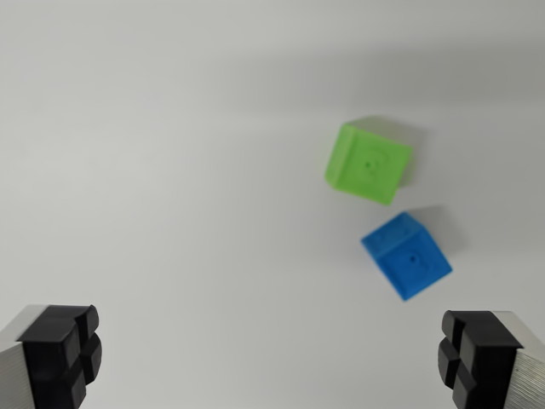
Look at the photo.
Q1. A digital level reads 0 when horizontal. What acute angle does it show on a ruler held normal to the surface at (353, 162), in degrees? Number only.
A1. 89

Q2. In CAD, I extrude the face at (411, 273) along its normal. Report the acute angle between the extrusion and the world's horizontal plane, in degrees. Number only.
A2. 86

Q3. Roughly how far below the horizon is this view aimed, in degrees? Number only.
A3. 76

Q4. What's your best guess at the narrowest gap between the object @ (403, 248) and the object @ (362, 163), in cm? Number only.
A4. 3.3

